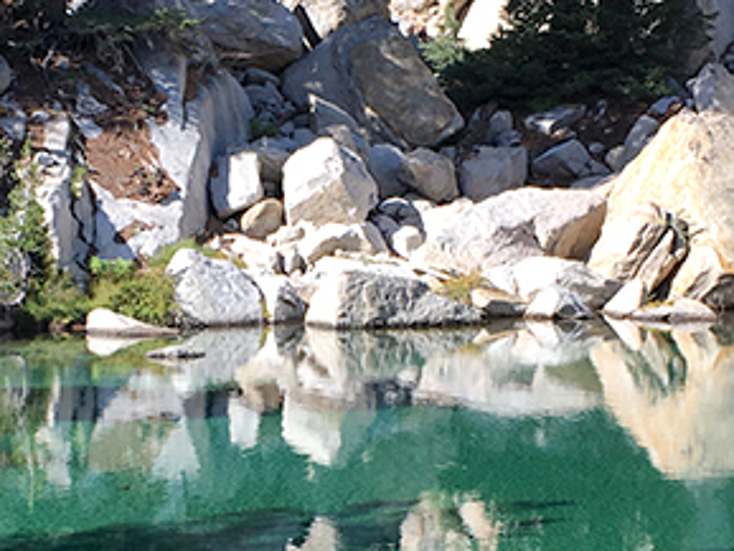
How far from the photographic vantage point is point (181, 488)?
1068cm

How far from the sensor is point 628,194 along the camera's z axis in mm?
24587

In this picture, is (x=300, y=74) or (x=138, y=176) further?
(x=300, y=74)

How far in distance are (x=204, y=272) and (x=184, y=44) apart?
16.4 ft

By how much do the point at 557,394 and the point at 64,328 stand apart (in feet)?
28.9

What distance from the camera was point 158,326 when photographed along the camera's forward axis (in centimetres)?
2153

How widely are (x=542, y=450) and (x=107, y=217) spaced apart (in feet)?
39.8

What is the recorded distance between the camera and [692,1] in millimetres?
30276

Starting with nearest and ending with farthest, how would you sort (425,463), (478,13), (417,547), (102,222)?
(417,547)
(425,463)
(102,222)
(478,13)

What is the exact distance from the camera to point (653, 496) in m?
10.5

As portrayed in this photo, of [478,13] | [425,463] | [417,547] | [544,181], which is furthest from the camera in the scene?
[478,13]

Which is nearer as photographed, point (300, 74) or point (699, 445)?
point (699, 445)

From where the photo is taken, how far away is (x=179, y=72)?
24565mm

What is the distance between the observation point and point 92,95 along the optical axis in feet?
79.9

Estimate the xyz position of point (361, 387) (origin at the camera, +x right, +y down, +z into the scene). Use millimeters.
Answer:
(-61, 1192, 15795)

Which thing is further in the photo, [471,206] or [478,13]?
[478,13]

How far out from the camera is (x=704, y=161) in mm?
23541

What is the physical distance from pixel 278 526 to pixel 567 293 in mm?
14103

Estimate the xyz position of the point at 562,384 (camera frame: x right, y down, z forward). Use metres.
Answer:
(2.07, 1.17, 16.00)

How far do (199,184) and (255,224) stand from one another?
113 cm

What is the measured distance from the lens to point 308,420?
13602 millimetres

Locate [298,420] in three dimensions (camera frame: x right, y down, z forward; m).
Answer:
(-0.63, 1.33, 13.59)

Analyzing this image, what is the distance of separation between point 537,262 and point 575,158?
13.7 feet
